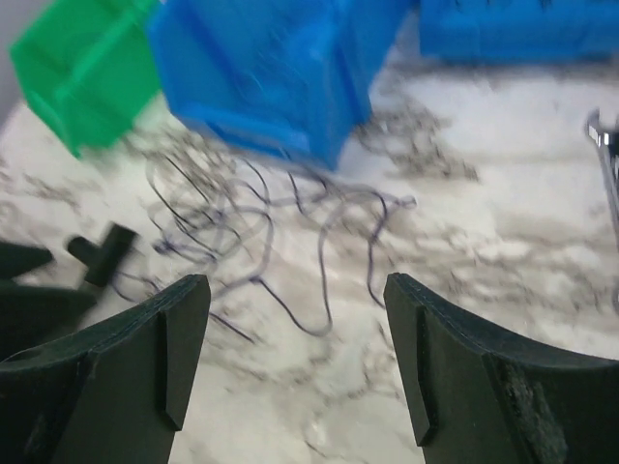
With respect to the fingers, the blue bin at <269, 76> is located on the left.
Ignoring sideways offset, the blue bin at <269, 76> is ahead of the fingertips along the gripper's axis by 274 mm.
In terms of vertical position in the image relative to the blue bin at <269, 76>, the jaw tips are further down.
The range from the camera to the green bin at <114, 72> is 359 mm.
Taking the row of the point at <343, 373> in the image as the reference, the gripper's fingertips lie above it.
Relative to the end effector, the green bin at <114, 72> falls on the left.
